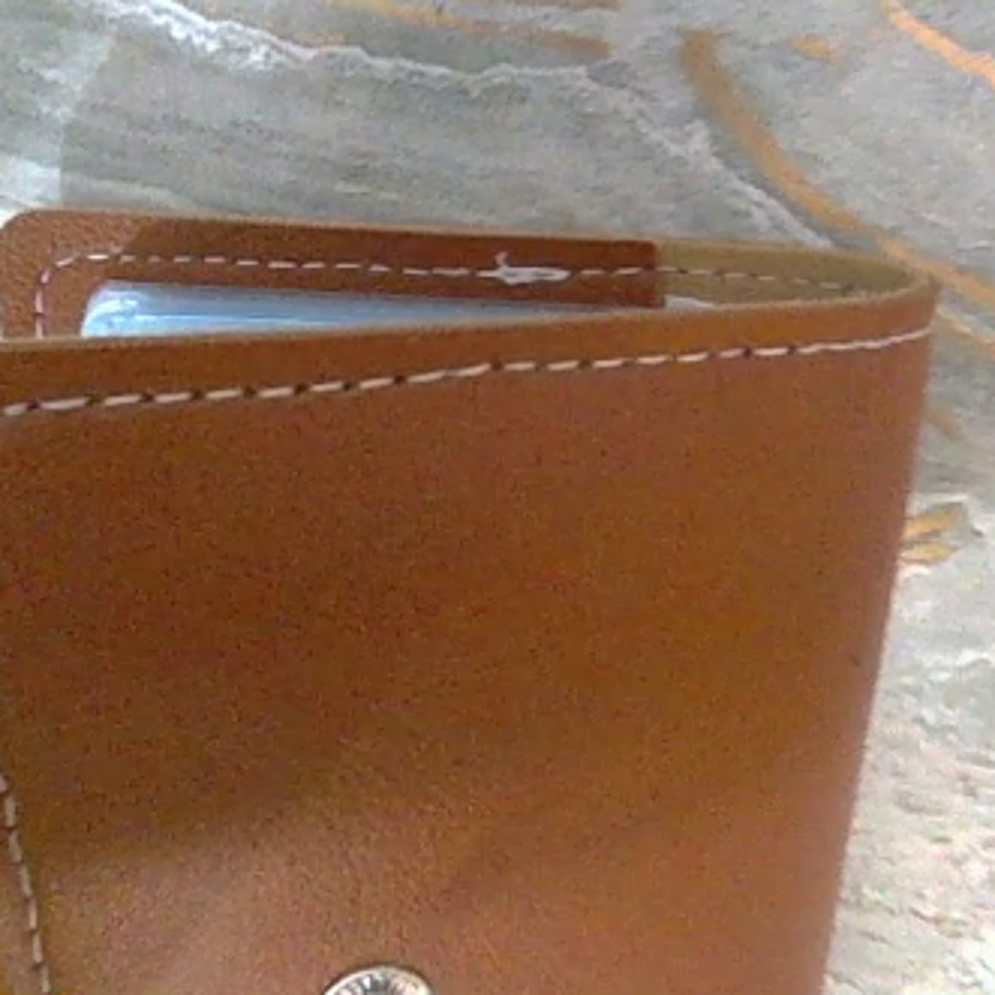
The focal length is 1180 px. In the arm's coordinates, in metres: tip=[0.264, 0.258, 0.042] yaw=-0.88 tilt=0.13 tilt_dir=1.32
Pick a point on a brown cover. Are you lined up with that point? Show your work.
Brown cover: at (476, 728)
Where the gripper would land: (582, 902)
Gap right in the picture ~ -0.006 m
Gap up in the picture ~ 0.021 m
Picture right, in the arm's axes = (cos(yaw), sin(yaw)) = (cos(-0.88), sin(-0.88)) = (0.637, -0.771)
Picture up, in the arm's axes = (-sin(yaw), cos(yaw)) = (0.771, 0.637)
Move = gap right * picture right + gap up * picture up = -0.006 * (0.637, -0.771) + 0.021 * (0.771, 0.637) = (0.012, 0.018) m
New position = tip + move = (0.264, 0.258) + (0.012, 0.018) = (0.276, 0.276) m
Distance to move = sqrt(0.012**2 + 0.018**2) = 0.022 m
Lined up (within 0.02 m)? 0.022 >= 0.02, so no
